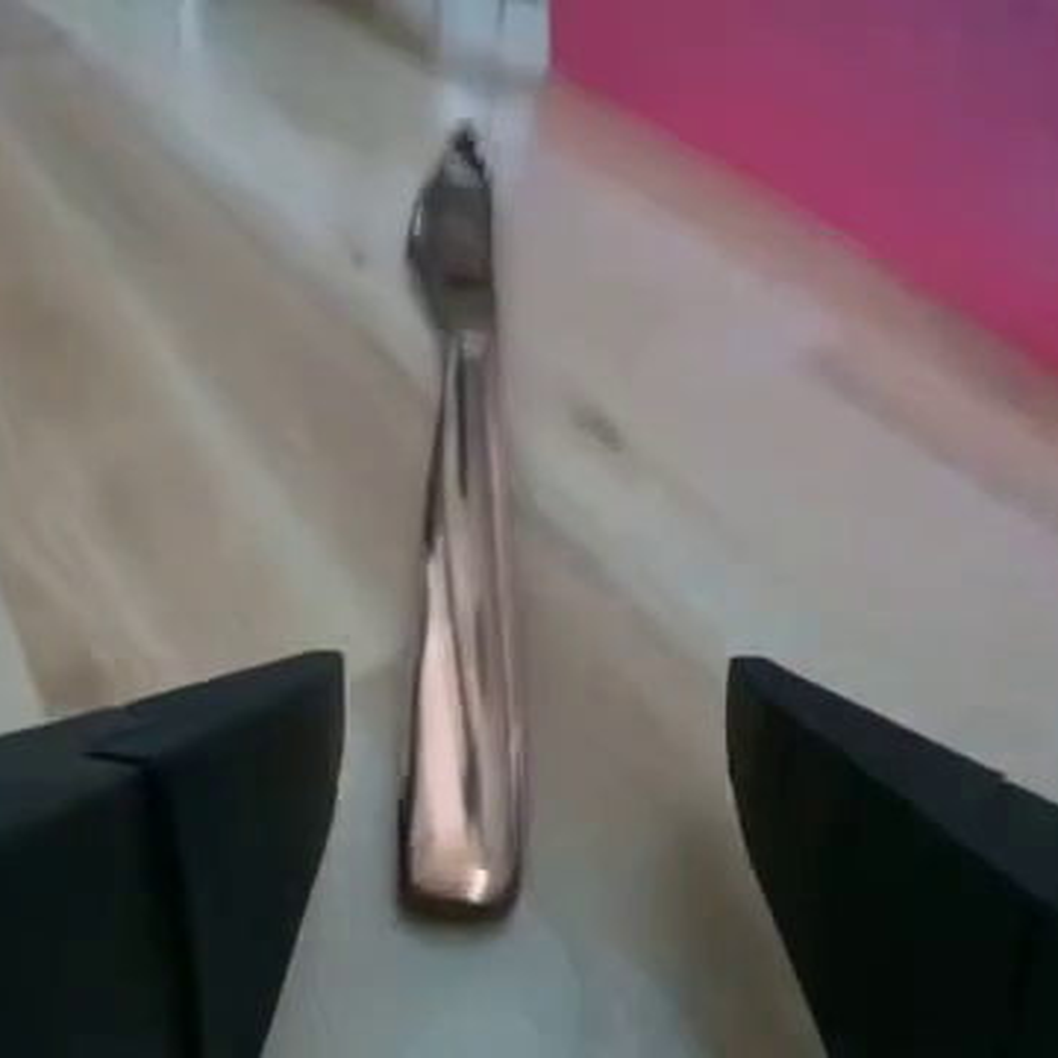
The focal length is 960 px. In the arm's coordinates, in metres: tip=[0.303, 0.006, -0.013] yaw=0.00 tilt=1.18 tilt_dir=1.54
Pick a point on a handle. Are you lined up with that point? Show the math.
Handle: pixel (459, 841)
Where the gripper would land if lowered vertically: (528, 730)
Gap right in the picture ≈ -0.008 m
Gap up in the picture ≈ -0.015 m
Picture right, in the arm's axes = (cos(yaw), sin(yaw)) = (cos(0.00), sin(0.00)) = (1.000, 0.000)
Picture up, in the arm's axes = (-sin(yaw), cos(yaw)) = (0.000, 1.000)
Move = gap right × picture right + gap up × picture up = -0.008 × (1.000, 0.000) + (-0.015) × (0.000, 1.000) = (-0.008, -0.015) m
New position = tip + move = (0.303, 0.006) + (-0.008, -0.015) = (0.295, -0.009) m
Distance to move = √((-0.008)² + (-0.015)²) = 0.017 m
Lined up (within 0.02 m)? 0.017 < 0.02, so yes
